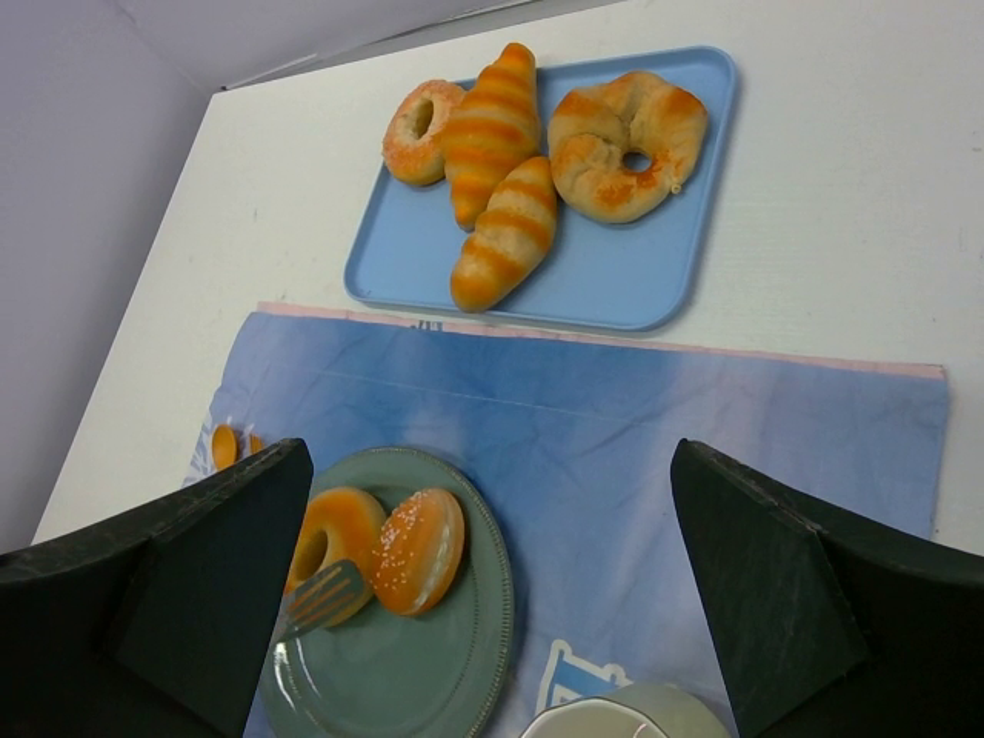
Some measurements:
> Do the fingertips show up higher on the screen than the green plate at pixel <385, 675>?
Yes.
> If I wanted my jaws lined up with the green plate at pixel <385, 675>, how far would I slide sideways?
Estimate: 6.7 cm left.
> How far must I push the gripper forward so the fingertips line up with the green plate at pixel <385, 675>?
The green plate at pixel <385, 675> is 2.4 cm ahead.
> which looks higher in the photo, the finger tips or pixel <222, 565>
The finger tips are higher in the photo.
